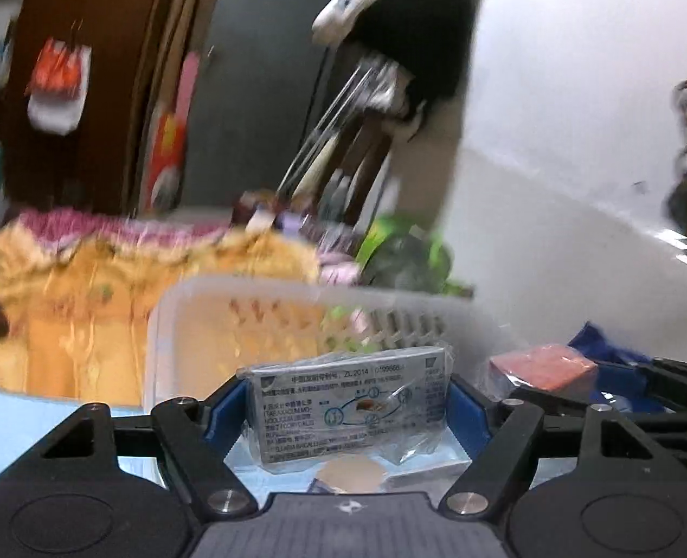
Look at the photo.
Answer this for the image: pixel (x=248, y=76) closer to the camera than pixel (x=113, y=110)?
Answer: No.
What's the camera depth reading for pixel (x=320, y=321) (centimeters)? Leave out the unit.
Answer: 30.3
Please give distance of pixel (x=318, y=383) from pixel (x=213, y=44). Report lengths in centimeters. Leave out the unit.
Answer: 252.4
